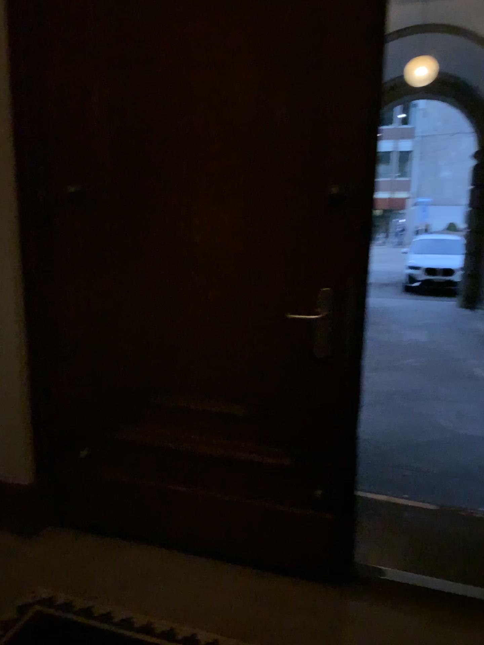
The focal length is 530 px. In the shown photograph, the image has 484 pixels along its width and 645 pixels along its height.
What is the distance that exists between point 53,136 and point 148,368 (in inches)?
38.6

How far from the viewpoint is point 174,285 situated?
2.04 m

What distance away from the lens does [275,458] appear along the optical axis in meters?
2.01

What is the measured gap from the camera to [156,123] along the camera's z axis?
6.36 ft

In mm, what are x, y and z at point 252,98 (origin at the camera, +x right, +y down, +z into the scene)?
(38, -737, 1810)

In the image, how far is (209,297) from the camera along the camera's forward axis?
2.00 m

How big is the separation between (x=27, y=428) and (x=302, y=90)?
5.71 feet

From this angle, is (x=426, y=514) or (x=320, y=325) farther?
(x=426, y=514)

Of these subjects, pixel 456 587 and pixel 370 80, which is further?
pixel 456 587

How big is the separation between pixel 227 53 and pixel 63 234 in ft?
3.07

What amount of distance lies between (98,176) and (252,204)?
62 cm

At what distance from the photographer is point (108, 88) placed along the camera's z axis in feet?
6.43

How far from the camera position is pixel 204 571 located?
6.74ft

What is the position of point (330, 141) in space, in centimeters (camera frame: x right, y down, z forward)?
(29, -57, 174)

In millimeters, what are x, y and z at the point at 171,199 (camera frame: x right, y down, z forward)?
(-258, -432, 1978)

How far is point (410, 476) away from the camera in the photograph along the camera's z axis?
172 inches

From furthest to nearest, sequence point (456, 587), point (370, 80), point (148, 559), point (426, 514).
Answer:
point (426, 514)
point (148, 559)
point (456, 587)
point (370, 80)

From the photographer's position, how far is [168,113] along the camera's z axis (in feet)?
6.30

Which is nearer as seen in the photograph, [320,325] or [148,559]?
[320,325]

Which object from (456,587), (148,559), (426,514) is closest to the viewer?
(456,587)

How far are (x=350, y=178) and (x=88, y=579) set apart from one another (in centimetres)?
173

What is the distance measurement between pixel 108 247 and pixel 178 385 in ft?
2.00

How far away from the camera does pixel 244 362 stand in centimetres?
200
